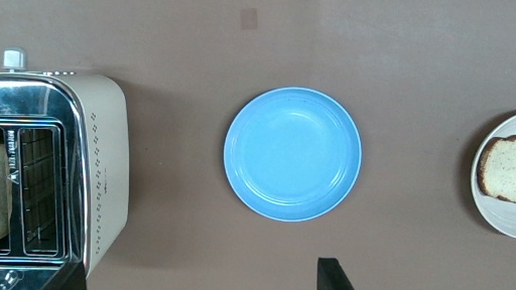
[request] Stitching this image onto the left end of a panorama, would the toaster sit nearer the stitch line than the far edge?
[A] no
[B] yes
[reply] A
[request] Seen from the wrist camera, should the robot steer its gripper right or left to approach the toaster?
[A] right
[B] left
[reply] B
